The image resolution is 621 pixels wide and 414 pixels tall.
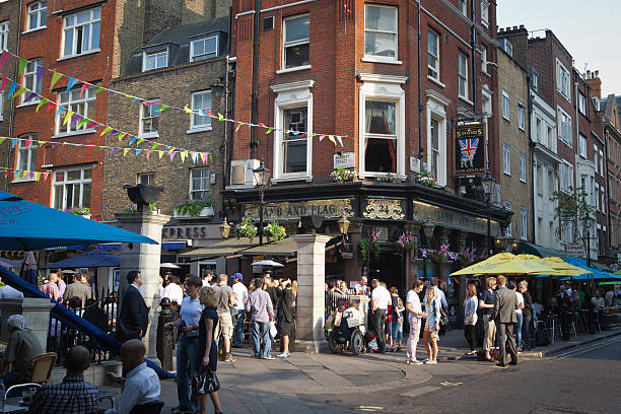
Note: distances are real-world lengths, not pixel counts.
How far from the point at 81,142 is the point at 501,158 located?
743 inches

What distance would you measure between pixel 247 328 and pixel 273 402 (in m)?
8.49

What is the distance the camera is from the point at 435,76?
23.1 m

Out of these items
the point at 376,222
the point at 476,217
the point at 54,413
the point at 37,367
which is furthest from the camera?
the point at 476,217

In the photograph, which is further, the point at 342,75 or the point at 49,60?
the point at 49,60

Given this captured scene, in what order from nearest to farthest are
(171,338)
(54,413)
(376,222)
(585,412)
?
1. (54,413)
2. (585,412)
3. (171,338)
4. (376,222)

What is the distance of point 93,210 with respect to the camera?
25.9 m

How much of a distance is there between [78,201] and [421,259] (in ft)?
50.1

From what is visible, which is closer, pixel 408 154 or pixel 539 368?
pixel 539 368

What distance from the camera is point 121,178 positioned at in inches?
1000

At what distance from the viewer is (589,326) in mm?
22891

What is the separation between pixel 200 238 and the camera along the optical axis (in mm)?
22641

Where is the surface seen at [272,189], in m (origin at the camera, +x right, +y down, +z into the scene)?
(-1.32, -0.61, 20.95)

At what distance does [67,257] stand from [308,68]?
13.6 meters

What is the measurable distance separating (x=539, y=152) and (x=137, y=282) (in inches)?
1116

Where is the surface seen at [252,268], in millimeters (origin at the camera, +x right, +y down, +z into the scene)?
(-2058, 2165, 21359)

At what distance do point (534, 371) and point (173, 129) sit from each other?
16.8 metres

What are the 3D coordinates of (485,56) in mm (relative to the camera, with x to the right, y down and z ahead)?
(8003, -6890, 27688)

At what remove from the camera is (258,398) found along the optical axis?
29.9 feet

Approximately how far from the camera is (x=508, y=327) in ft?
43.7

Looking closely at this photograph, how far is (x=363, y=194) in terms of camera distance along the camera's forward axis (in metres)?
19.7

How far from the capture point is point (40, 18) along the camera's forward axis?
29375 millimetres

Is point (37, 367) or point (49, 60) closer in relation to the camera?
point (37, 367)
